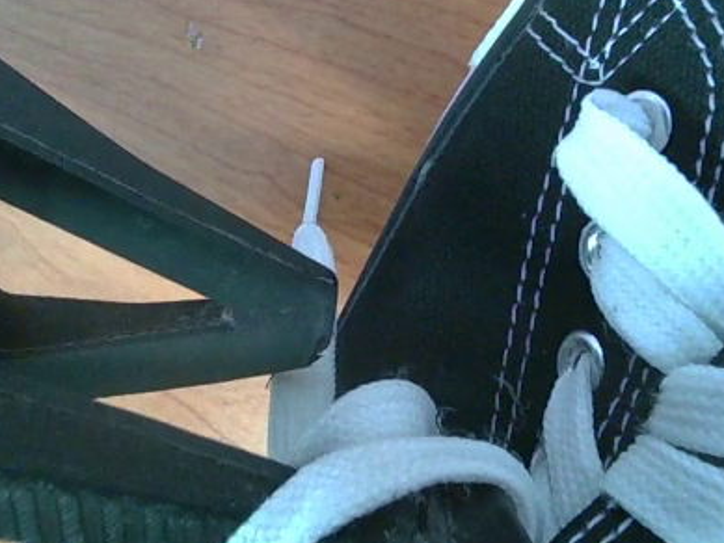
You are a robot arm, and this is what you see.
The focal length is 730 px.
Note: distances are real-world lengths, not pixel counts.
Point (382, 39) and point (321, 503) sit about 10.7 cm from each other.
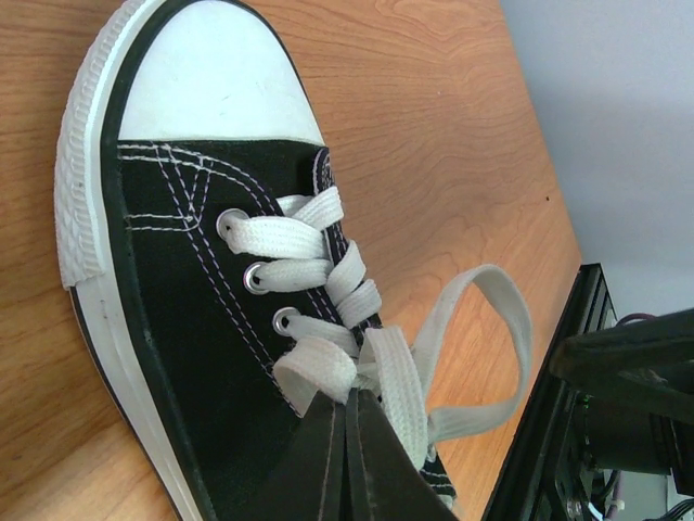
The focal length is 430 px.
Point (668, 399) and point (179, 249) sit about 14.0 cm from each other.
